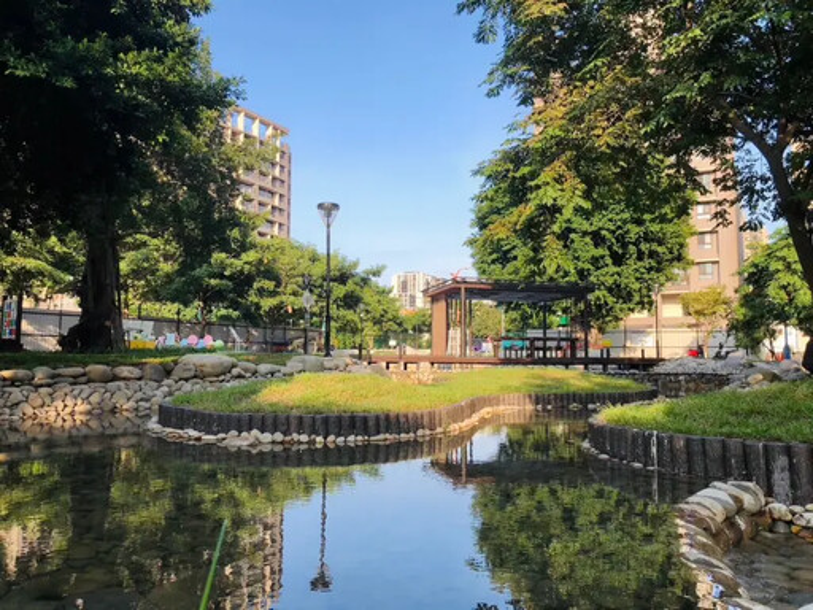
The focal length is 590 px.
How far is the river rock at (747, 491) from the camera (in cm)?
536.3
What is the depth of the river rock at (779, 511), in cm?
515.6
